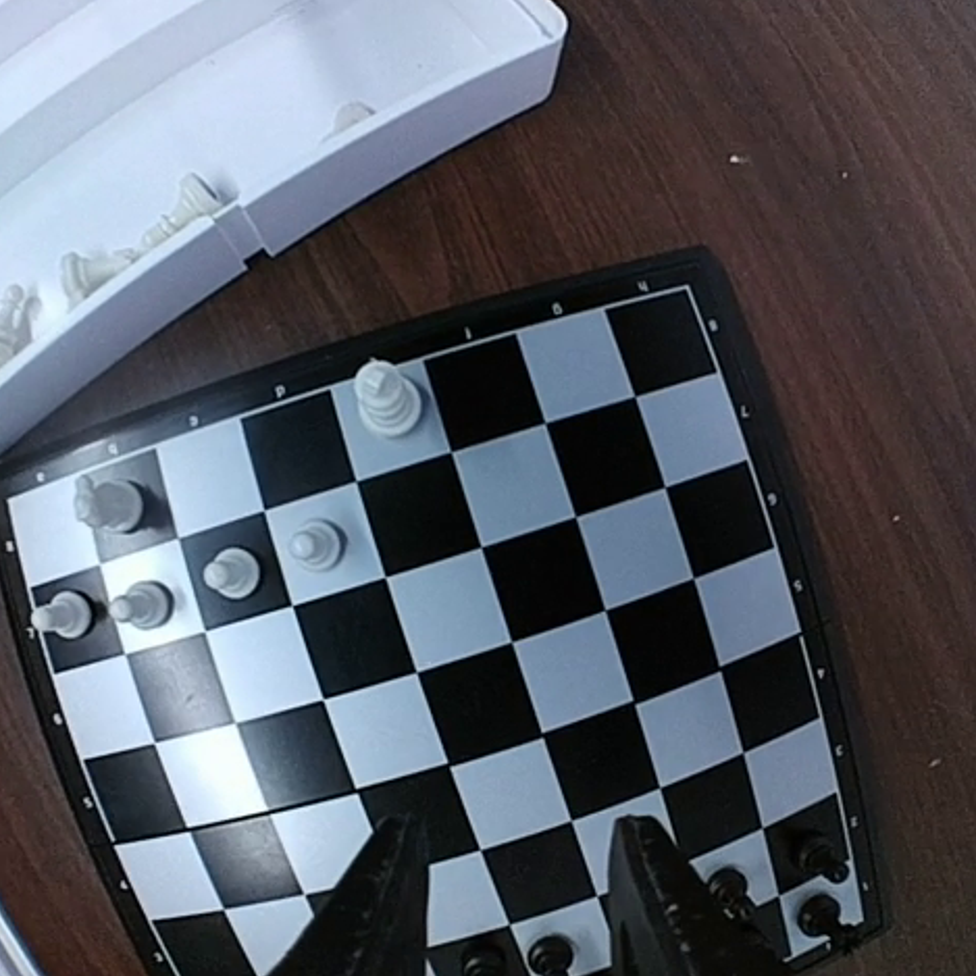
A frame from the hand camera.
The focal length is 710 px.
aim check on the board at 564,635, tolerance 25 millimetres no
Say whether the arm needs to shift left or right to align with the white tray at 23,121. left
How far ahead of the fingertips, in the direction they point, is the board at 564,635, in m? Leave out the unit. 0.119
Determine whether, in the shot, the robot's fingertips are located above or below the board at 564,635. below
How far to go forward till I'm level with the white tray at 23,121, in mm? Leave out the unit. 181
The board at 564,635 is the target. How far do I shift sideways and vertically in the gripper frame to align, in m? right 0.016, down 0.048
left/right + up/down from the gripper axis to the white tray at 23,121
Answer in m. left 0.191, up 0.131
